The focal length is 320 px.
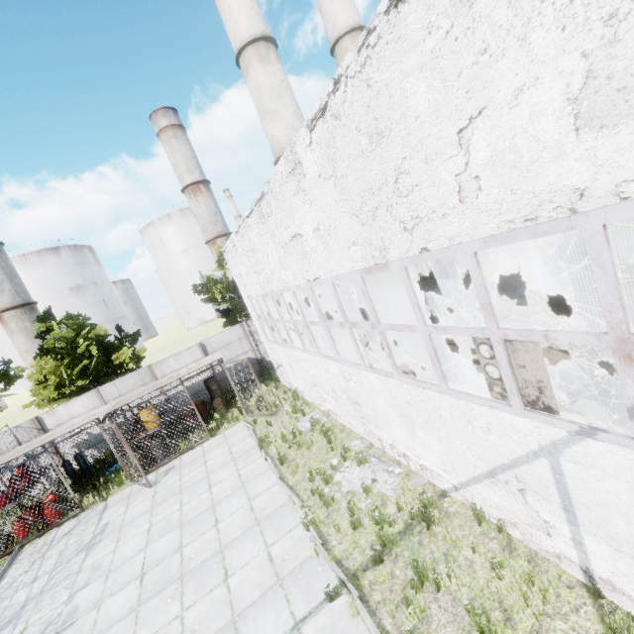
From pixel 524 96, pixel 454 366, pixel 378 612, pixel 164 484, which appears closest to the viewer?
pixel 524 96

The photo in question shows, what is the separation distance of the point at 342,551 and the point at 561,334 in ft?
19.7

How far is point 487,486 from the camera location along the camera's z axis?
556 cm

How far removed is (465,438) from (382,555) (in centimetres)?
287

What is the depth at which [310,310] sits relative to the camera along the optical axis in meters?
18.6

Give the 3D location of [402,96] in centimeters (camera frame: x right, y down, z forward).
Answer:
(102, -261, 376)

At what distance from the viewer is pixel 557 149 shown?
2.71 meters

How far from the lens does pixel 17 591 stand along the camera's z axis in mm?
9492

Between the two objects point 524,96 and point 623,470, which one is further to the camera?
point 623,470

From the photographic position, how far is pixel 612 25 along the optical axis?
85.0 inches

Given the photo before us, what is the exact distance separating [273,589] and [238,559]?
4.82ft

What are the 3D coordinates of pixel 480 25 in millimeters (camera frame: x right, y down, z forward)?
(1449, -2578, 2801)

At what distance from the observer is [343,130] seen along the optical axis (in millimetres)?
4879

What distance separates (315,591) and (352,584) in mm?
808

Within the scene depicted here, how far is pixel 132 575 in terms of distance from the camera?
820 cm

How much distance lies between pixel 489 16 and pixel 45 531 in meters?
18.7

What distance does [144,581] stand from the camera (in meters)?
7.89

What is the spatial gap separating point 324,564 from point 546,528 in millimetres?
4127

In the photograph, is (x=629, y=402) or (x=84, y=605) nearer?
(x=629, y=402)

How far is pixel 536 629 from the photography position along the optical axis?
4.30 meters

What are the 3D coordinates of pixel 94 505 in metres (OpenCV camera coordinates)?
(-8.98, 7.62, 12.80)

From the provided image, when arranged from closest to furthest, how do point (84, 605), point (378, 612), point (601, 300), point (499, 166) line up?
1. point (601, 300)
2. point (499, 166)
3. point (378, 612)
4. point (84, 605)

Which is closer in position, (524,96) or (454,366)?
(524,96)
